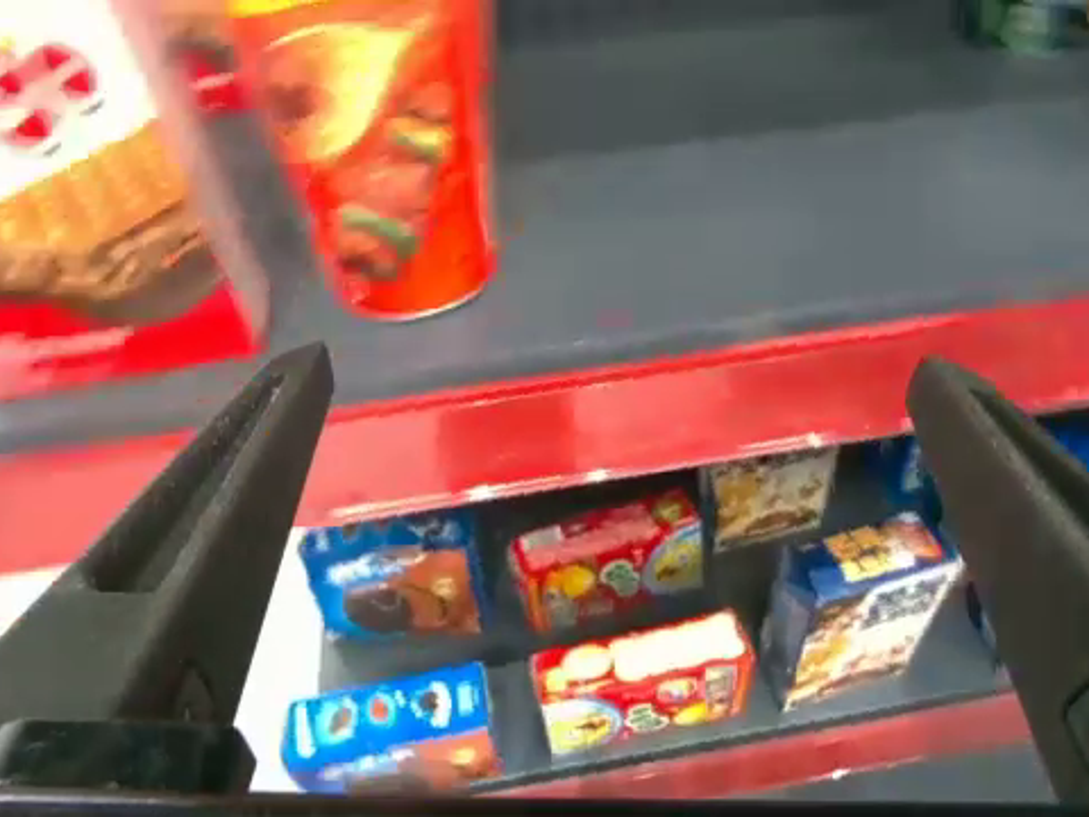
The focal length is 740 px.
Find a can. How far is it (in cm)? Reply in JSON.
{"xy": [366, 69], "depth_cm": 21.5}
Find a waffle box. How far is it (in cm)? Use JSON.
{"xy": [23, 200], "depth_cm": 21.1}
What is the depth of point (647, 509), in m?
0.63
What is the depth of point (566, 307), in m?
0.28
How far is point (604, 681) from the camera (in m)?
0.53
